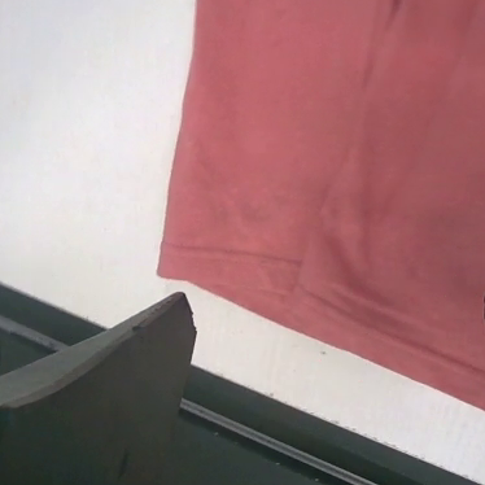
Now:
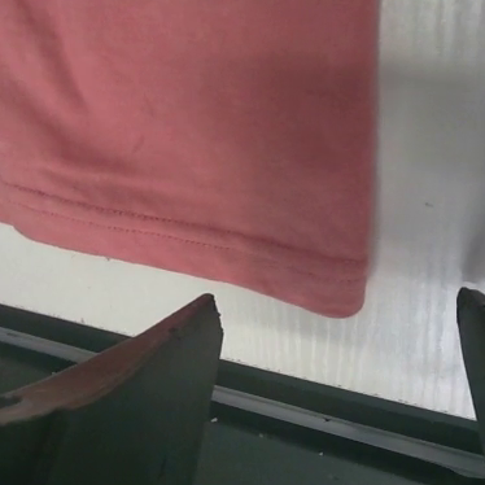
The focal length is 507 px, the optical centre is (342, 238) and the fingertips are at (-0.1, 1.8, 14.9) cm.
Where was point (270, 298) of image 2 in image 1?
[455, 399]
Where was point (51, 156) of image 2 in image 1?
[341, 282]
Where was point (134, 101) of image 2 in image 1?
[402, 264]
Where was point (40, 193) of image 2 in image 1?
[326, 302]
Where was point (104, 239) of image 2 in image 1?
[354, 340]
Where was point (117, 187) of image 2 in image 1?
[374, 310]
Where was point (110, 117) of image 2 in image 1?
[385, 270]
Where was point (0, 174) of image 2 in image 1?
[304, 285]
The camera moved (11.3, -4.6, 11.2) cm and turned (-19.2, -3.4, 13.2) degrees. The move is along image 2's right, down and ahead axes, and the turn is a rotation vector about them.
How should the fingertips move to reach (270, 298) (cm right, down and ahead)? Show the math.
Same point in image 1: (455, 399)
Lens distortion: small
Corrected for the turn = (455, 399) rotated by (19.2, 3.4, -13.2) degrees = (496, 194)
Shift in x = 496 - 270 = 226 px
Pixels from centre = 496 - 342 = 154 px
Depth = (focal length × move right - pixels from centre × move ahead) / shift = (507 × 11.3 - 154 × 11.2) / 226 = (5729.1 - 1724.8) / 226 = 4004.3 / 226 = 17.7 cm
Right of the camera = (x - centre x) × depth / focal length = (270 - 342) × 17.7 / 507 = -2.5 cm
Down from the camera = (y - centre y) × depth / focal length = (298 - 238) × 17.7 / 507 = 2.1 cm
Offset = (right, down, depth) - fingertips = (-2.5, 2.1, 17.7) - (-0.1, 1.8, 14.9) = (-2.4, 0.3, 2.8) cm
Is that point where the fingertips would close? no
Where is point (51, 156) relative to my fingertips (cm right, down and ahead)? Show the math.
Same point in image 1: (341, 282)
Lens distortion: small
Corrected for the turn = (341, 282) rotated by (19.2, 3.4, -13.2) degrees = (362, 106)
Shift in x = 362 - 51 = 311 px
Pixels from centre = 362 - 342 = 20 px
Depth = (focal length × move right - pixels from centre × move ahead) / shift = (507 × 11.3 - 20 × 11.2) / 311 = (5729.1 - 224) / 311 = 5505.1 / 311 = 17.7 cm
Right of the camera = (x - centre x) × depth / focal length = (51 - 342) × 17.7 / 507 = -10.2 cm
Down from the camera = (y - centre y) × depth / focal length = (156 - 238) × 17.7 / 507 = -2.9 cm
Offset = (right, down, depth) - fingertips = (-10.2, -2.9, 17.7) - (-0.1, 1.8, 14.9) = (-10.1, -4.7, 2.8) cm
Is that point where the fingertips would close? no
